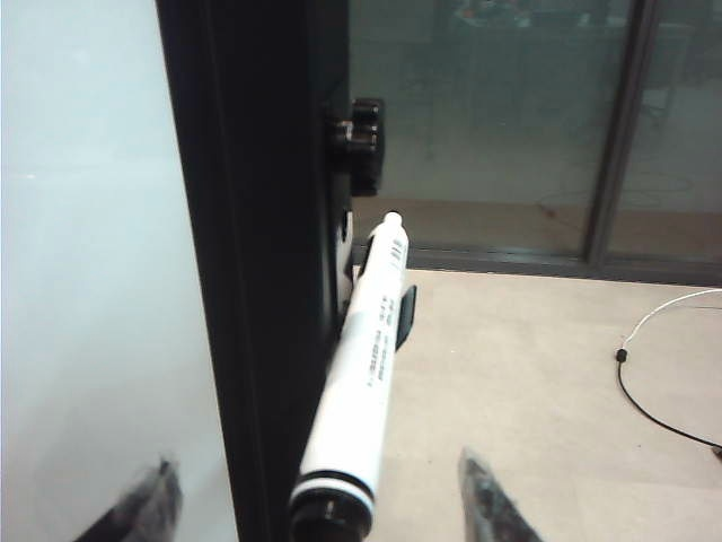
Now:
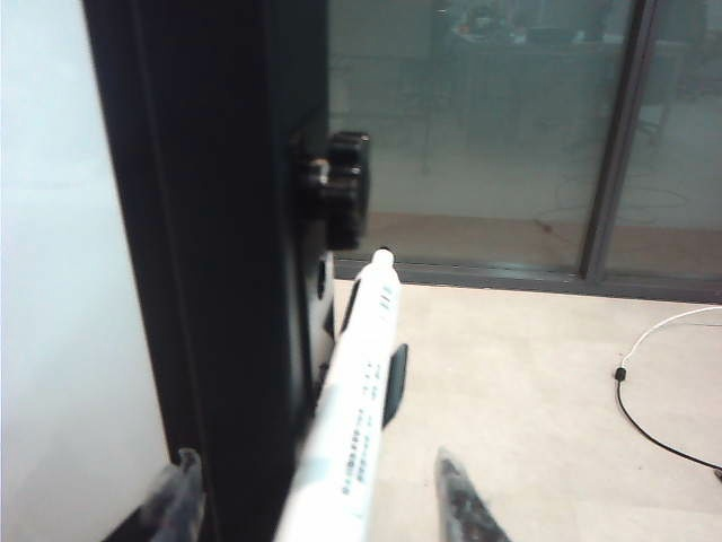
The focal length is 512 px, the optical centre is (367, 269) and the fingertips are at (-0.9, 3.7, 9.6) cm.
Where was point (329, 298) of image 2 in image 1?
[350, 247]
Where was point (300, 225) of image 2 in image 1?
[330, 176]
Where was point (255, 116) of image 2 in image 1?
[298, 83]
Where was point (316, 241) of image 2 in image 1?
[342, 190]
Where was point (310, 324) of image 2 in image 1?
[337, 264]
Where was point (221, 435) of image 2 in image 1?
[265, 358]
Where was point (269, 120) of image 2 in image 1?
[308, 86]
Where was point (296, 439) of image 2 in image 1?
[325, 361]
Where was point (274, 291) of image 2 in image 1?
[310, 230]
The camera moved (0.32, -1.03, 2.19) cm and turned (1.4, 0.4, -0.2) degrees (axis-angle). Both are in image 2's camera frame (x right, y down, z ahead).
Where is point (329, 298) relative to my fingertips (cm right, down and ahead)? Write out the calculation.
Same point in image 1: (350, 247)
Lens distortion: small
With the camera's turn undone = (350, 247) rotated by (-1.4, -0.4, 0.2) degrees = (346, 259)
Parallax in y = 259 - 298 = -39 px
Pixels from centre = 259 - 269 = -10 px
Depth = (focal length · move down - pixels from centre · move ahead) / parallax = (512 · (-1.03) - (-10) · 2.19) / (-39) = (-527.36 - (-21.9)) / (-39) = -505.46 / (-39) = 13.0 cm
Right of the camera = (x - centre x) · depth / focal length = (329 - 367) · 13.0 / 512 = -1.0 cm
Down from the camera = (y - centre y) · depth / focal length = (298 - 269) · 13.0 / 512 = 0.7 cm
From the fingertips = (right, down, depth) - fingertips = (-1.0, 0.7, 13.0) - (-0.9, 3.7, 9.6) = (-0.1, -3.0, 3.4) cm
Between the fingers? no
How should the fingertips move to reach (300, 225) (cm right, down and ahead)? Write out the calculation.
Same point in image 1: (330, 176)
Lens distortion: small
With the camera's turn undone = (330, 176) rotated by (-1.4, -0.4, 0.2) degrees = (327, 189)
Parallax in y = 189 - 225 = -36 px
Pixels from centre = 189 - 269 = -80 px
Depth = (focal length · move down - pixels from centre · move ahead) / parallax = (512 · (-1.03) - (-80) · 2.19) / (-36) = (-527.36 - (-175.2)) / (-36) = -352.16 / (-36) = 9.8 cm
Right of the camera = (x - centre x) · depth / focal length = (300 - 367) · 9.8 / 512 = -1.3 cm
Down from the camera = (y - centre y) · depth / focal length = (225 - 269) · 9.8 / 512 = -0.8 cm
From the fingertips = (right, down, depth) - fingertips = (-1.3, -0.8, 9.8) - (-0.9, 3.7, 9.6) = (-0.4, -4.5, 0.2) cm
Between the fingers? no
